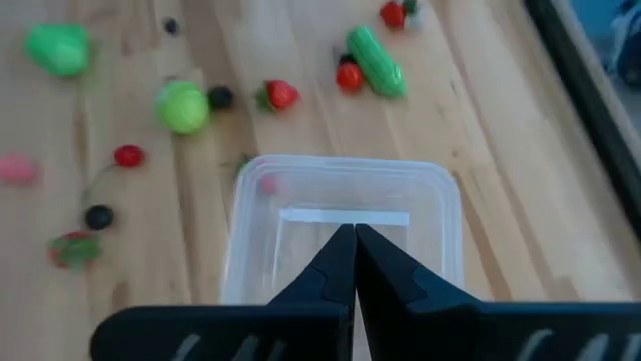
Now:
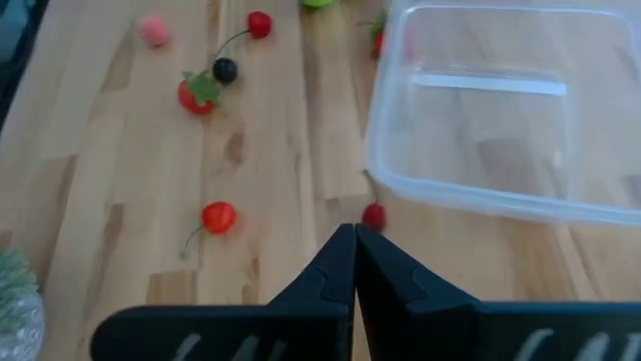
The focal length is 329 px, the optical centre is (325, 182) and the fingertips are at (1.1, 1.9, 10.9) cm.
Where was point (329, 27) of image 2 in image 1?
[201, 150]
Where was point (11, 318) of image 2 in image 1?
out of view
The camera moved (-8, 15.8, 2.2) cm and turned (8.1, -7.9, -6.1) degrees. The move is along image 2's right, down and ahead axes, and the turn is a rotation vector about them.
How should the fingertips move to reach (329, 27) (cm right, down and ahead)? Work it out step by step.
In image 1: (201, 150)
Lens distortion: small
Corrected for the turn = (201, 150) rotated by (-8.1, 7.9, 6.1) degrees = (253, 187)
Disparity in y = 187 - 27 = 160 px
Pixels from centre = 187 - 182 = 5 px
Depth = (focal length * move down - pixels from centre * move ahead) / disparity = (329 * 15.8 - 5 * 2.2) / 160 = (5198.2 - 11) / 160 = 5187.2 / 160 = 32.4 cm
Right of the camera = (x - centre x) * depth / focal length = (329 - 325) * 32.4 / 329 = 0.4 cm
Down from the camera = (y - centre y) * depth / focal length = (27 - 182) * 32.4 / 329 = -15.3 cm
Offset = (right, down, depth) - fingertips = (0.4, -15.3, 32.4) - (1.1, 1.9, 10.9) = (-0.7, -17.2, 21.5) cm
Between the fingers? no
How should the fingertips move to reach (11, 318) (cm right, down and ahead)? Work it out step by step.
In image 1: out of view, so can't triangulate
Depth by eye ≈ 18.8 cm
Right of the camera ≈ -18.1 cm
Down from the camera ≈ 7.8 cm
Offset = (right, down, depth) - fingertips = (-18.1, 7.8, 18.8) - (1.1, 1.9, 10.9) = (-19.2, 5.9, 7.9) cm
Between the fingers? no
